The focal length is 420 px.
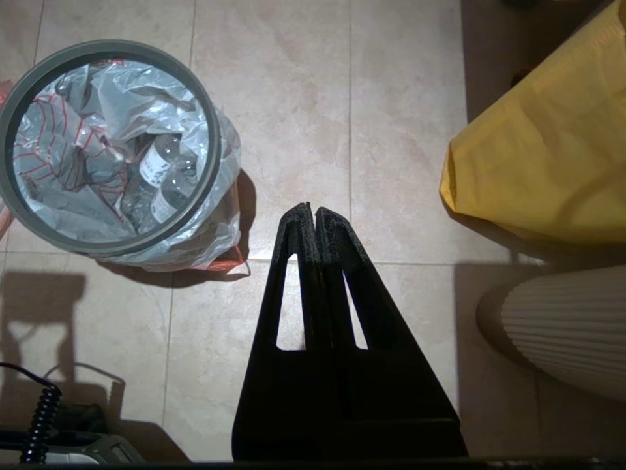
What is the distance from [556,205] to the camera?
0.572m

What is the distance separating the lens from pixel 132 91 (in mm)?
510

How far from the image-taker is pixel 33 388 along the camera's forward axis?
667 millimetres

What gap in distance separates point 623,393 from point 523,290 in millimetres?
179

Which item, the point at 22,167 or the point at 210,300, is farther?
the point at 210,300

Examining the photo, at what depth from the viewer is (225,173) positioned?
0.489 metres

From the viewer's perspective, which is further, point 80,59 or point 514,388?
point 514,388

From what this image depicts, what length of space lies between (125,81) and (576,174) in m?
0.563

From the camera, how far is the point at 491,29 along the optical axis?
812 millimetres

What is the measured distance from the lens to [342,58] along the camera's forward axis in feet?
2.584

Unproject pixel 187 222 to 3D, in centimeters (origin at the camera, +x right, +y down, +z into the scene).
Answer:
(-14.5, -1.4, 47.1)

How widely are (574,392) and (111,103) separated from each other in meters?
0.833

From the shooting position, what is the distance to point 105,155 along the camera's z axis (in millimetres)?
537

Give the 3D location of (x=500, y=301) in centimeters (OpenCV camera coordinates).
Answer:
(28.6, 10.2, 66.3)

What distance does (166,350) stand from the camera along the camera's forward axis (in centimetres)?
68.8

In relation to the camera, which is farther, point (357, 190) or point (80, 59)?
point (357, 190)

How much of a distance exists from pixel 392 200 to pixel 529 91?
0.936 feet

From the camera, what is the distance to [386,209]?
2.469 ft

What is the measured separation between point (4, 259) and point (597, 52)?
90.3 centimetres

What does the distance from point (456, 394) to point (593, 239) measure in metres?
0.316

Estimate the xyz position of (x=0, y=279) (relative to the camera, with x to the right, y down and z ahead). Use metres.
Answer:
(-0.554, 0.078, 0.694)
